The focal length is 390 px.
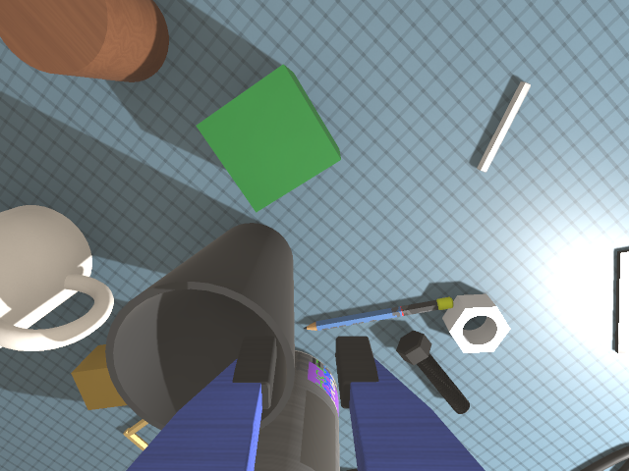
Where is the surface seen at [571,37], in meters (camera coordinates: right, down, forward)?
(0.134, -0.103, 0.203)

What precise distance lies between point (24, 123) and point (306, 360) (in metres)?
0.225

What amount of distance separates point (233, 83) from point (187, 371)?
15.3cm

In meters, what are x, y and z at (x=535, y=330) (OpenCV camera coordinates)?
(0.146, 0.063, 0.258)

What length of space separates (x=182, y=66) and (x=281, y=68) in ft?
0.256

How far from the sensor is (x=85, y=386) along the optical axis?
0.251m

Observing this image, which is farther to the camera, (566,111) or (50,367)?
(50,367)

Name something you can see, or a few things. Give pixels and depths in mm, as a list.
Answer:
- nut [481,335]: 252 mm
- block [270,138]: 178 mm
- cylinder [86,36]: 156 mm
- cup [205,324]: 213 mm
- pencil [382,314]: 251 mm
- can [304,424]: 209 mm

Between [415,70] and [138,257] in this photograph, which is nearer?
[415,70]

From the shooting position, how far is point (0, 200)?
0.804 ft

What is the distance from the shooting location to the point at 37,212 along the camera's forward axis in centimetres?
23.6

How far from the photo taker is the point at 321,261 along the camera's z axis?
0.816ft

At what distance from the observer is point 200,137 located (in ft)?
0.746

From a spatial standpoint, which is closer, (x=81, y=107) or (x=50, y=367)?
(x=81, y=107)

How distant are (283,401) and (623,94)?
235 millimetres

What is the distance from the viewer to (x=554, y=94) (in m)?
0.212

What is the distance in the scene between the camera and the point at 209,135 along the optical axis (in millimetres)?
179

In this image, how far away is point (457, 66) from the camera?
0.687 feet
